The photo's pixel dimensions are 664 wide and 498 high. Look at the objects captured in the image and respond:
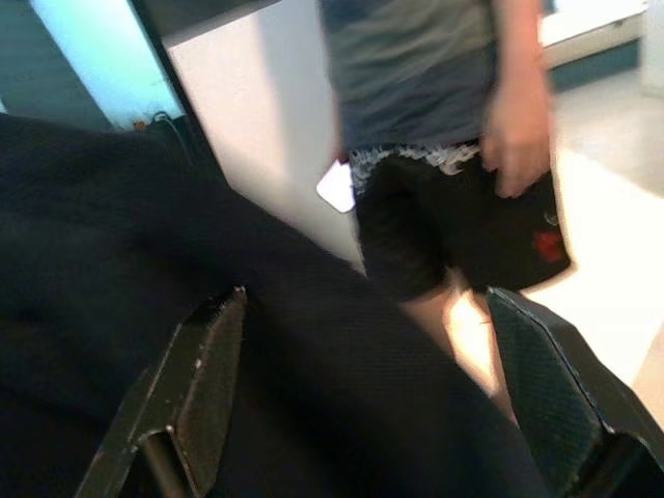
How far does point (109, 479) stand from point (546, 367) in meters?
0.079

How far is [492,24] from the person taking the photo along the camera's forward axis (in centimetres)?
51.4

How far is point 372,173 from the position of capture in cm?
67.5

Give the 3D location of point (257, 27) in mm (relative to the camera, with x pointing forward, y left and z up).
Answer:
(806, 141, 415)

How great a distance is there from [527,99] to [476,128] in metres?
0.085

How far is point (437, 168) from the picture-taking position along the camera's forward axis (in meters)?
0.595

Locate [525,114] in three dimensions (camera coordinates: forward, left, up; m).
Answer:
(0.478, -0.222, 0.147)

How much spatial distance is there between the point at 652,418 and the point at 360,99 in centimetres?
61.7

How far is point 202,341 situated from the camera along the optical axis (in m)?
0.083

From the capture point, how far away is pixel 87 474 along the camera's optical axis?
0.061m

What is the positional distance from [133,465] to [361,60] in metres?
0.626

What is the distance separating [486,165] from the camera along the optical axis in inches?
21.85

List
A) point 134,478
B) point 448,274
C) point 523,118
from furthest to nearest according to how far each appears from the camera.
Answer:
point 448,274 → point 523,118 → point 134,478

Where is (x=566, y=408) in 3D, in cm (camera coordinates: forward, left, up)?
(7.6, -4.3, -3.0)

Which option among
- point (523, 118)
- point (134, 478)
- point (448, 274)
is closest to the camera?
point (134, 478)

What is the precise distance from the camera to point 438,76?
55.0 cm

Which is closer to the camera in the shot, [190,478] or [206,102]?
[190,478]

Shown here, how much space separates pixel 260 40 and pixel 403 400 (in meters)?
0.842

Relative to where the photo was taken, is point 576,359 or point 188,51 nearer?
point 576,359

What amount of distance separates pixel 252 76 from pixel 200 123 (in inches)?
5.71

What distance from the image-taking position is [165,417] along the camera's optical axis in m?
0.069

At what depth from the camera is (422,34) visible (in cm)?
54.9

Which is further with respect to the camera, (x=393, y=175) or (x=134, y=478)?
(x=393, y=175)
